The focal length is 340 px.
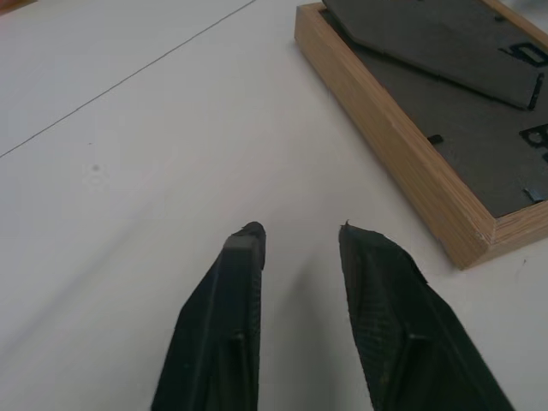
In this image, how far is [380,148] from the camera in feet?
0.504

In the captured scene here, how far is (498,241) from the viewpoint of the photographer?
0.113 m

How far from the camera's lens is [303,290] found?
12.6cm

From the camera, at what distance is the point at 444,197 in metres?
0.125

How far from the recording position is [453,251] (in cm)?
12.7

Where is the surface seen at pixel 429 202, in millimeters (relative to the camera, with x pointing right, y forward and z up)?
(62, 133, 2)

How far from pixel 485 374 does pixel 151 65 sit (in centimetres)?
21.7

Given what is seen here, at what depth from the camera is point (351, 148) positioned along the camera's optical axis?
0.168 m

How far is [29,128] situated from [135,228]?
9.2 cm

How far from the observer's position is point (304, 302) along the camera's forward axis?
0.123 metres

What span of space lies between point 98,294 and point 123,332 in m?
0.019

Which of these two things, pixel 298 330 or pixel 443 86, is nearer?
pixel 298 330

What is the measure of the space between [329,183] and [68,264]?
0.114 m

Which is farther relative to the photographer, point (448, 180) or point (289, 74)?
point (289, 74)

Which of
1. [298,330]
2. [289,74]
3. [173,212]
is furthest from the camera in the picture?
[289,74]

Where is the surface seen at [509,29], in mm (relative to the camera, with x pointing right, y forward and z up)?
(126, 179, 96)

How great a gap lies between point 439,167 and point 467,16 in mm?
116

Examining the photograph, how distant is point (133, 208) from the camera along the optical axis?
0.148m

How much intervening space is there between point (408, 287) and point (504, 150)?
10.1 cm

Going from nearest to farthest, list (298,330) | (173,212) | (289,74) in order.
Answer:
(298,330), (173,212), (289,74)

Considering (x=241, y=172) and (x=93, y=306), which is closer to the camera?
(x=93, y=306)

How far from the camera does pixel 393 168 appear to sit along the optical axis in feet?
0.487

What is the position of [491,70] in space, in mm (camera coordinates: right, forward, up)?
(104, 159, 65)
